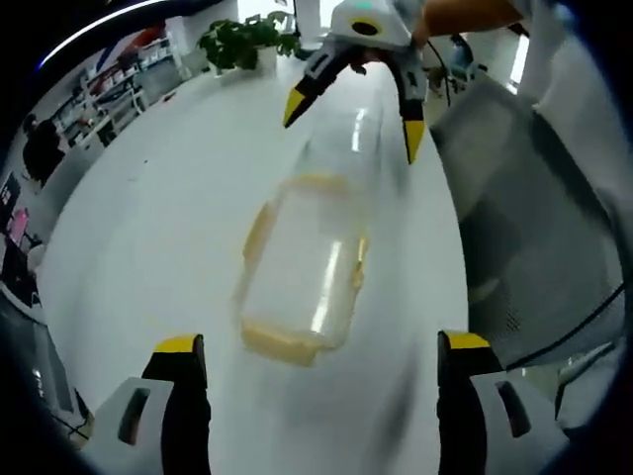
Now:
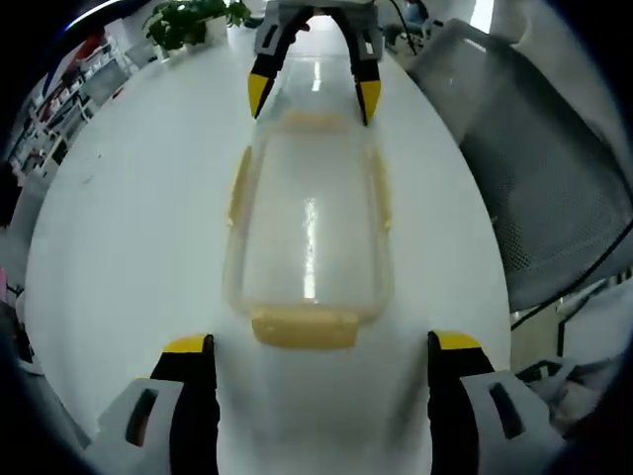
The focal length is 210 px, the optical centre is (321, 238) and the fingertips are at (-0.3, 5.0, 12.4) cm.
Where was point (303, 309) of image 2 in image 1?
[279, 330]
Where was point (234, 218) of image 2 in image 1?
[247, 256]
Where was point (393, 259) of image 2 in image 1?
[357, 310]
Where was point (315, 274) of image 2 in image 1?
[297, 306]
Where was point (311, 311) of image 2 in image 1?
[284, 332]
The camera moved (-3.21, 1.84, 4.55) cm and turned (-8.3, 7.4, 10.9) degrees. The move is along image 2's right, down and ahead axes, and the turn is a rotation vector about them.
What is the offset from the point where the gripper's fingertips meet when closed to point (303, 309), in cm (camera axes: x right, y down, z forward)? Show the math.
Match in image 1: (279, 330)
Lens distortion: small
Corrected for the turn = (279, 330) rotated by (8.3, -7.4, -10.9) degrees = (268, 306)
Disparity in x = 268 - 303 = -35 px
Pixels from centre = 268 - 321 = -53 px
Depth = (focal length × move right - pixels from centre × move ahead) / disparity = (210 × (-3.21) - (-53) × 4.55) / (-35) = (-674.1 - (-241.15)) / (-35) = -432.95 / (-35) = 12.4 cm
Right of the camera ≈ -1.1 cm
Down from the camera ≈ 4.4 cm
Offset = (right, down, depth) - fingertips = (-1.1, 4.4, 12.4) - (-0.3, 5.0, 12.4) = (-0.8, -0.6, 0.0) cm
Would closing now pinch that exact spot? yes
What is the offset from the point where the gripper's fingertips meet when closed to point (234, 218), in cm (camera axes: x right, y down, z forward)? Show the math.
Match in image 1: (247, 256)
Lens distortion: too large to triangulate
Estimated depth ≈ 15.6 cm
Right of the camera ≈ -6.9 cm
Down from the camera ≈ -1.6 cm
Offset = (right, down, depth) - fingertips = (-6.9, -1.6, 15.6) - (-0.3, 5.0, 12.4) = (-6.6, -6.6, 3.2) cm
Would closing now pinch that exact spot? no
